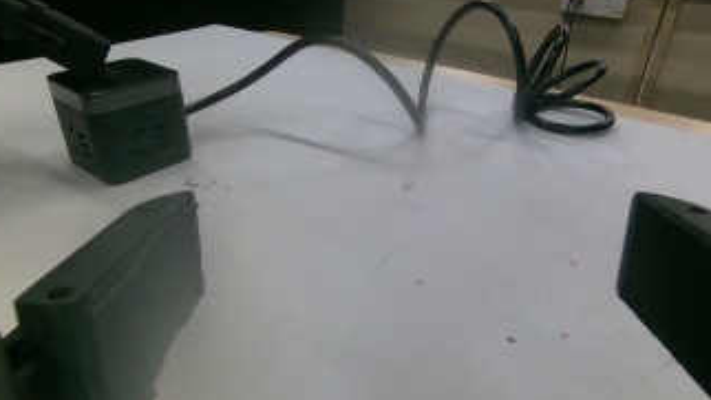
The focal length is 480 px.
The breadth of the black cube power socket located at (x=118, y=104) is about 7 centimetres.
